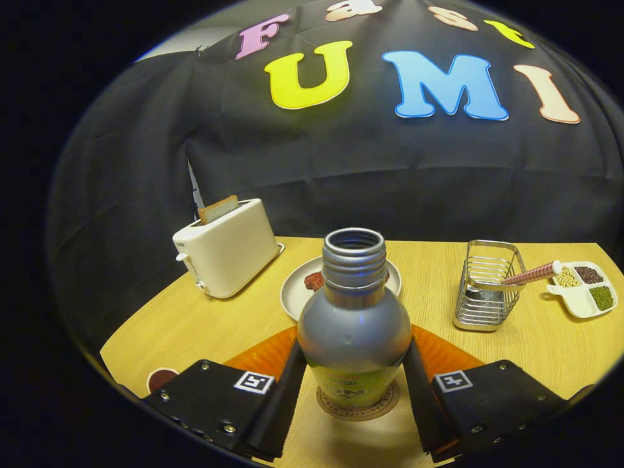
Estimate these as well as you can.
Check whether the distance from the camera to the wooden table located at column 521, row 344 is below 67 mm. no
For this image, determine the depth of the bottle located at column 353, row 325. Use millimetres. 86 mm
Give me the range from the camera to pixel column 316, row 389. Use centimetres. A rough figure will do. 17 cm
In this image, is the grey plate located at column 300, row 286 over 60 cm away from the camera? no
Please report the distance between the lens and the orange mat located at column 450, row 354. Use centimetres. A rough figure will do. 8 cm
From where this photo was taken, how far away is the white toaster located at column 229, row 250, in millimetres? 426 mm
